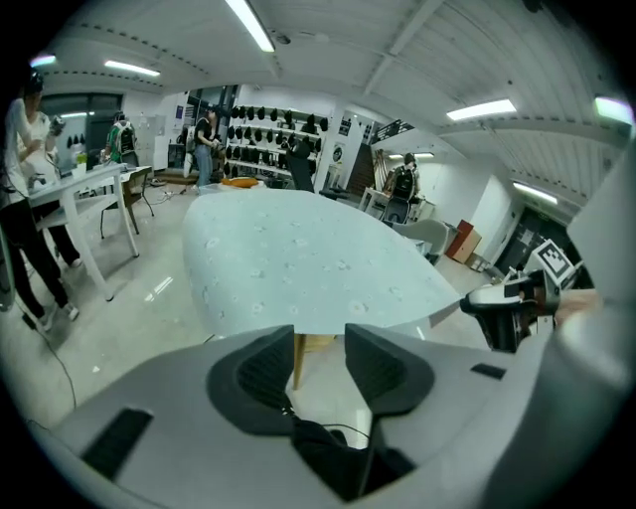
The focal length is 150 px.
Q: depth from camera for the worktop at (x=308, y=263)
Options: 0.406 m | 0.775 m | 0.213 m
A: 0.213 m
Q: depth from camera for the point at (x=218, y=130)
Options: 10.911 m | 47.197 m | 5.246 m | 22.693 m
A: 5.246 m
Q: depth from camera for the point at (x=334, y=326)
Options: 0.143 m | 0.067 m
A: 0.143 m
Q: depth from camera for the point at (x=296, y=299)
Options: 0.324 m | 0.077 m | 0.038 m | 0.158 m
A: 0.158 m
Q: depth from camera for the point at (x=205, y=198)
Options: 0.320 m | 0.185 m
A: 0.320 m
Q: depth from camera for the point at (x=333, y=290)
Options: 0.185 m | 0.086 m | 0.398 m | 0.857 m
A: 0.185 m
